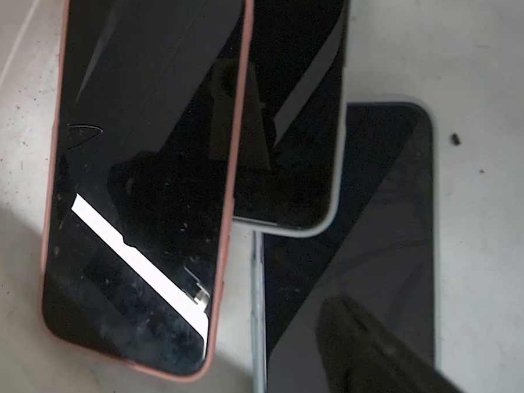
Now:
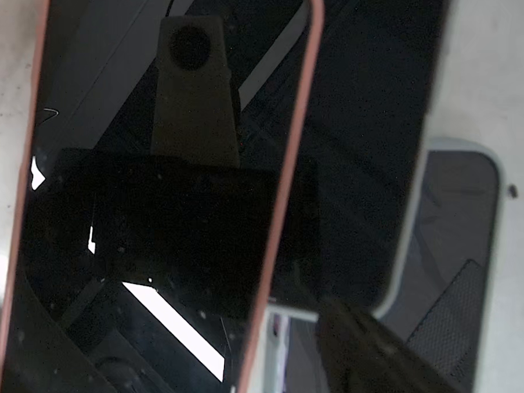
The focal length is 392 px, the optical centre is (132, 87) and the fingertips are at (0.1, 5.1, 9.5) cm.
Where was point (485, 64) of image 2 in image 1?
[415, 34]
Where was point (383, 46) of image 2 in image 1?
[305, 20]
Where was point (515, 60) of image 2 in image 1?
[442, 30]
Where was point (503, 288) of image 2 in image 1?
[457, 225]
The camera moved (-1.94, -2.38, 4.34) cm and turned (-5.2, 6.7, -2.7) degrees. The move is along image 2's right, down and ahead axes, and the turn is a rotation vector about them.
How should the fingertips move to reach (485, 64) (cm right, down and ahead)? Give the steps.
Same point in image 1: (415, 34)
Lens distortion: small
With the camera's turn undone = (415, 34) rotated by (5.2, -6.7, 2.7) degrees = (357, 14)
Disparity in x = 357 − 485 = -128 px
Pixels from centre = 357 − 132 = 225 px
Depth = (focal length × move right − pixels from centre × move ahead) ÷ disparity = (392 × (-1.94) − 225 × 4.34) ÷ (-128) = (-760.48 − 976.5) ÷ (-128) = -1736.98 ÷ (-128) = 13.6 cm
Right of the camera = (x − centre x) × depth ÷ focal length = (485 − 132) × 13.6 ÷ 392 = 12.2 cm
Down from the camera = (y − centre y) × depth ÷ focal length = (64 − 87) × 13.6 ÷ 392 = -0.8 cm
From the fingertips = (right, down, depth) − fingertips = (12.2, -0.8, 13.6) − (0.1, 5.1, 9.5) = (12.1, -5.9, 4.1) cm
If I closed now, would that point be between the fingertips? no
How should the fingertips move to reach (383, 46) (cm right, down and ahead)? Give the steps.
Same point in image 1: (305, 20)
Lens distortion: small
With the camera's turn undone = (305, 20) rotated by (5.2, -6.7, 2.7) degrees = (259, -6)
Disparity in x = 259 − 383 = -124 px
Pixels from centre = 259 − 132 = 127 px
Depth = (focal length × move right − pixels from centre × move ahead) ÷ disparity = (392 × (-1.94) − 127 × 4.34) ÷ (-124) = (-760.48 − 551.18) ÷ (-124) = -1311.66 ÷ (-124) = 10.6 cm
Right of the camera = (x − centre x) × depth ÷ focal length = (383 − 132) × 10.6 ÷ 392 = 6.8 cm
Down from the camera = (y − centre y) × depth ÷ focal length = (46 − 87) × 10.6 ÷ 392 = -1.1 cm
From the fingertips = (right, down, depth) − fingertips = (6.8, -1.1, 10.6) − (0.1, 5.1, 9.5) = (6.7, -6.2, 1.1) cm
If I closed now, would that point be between the fingertips? no
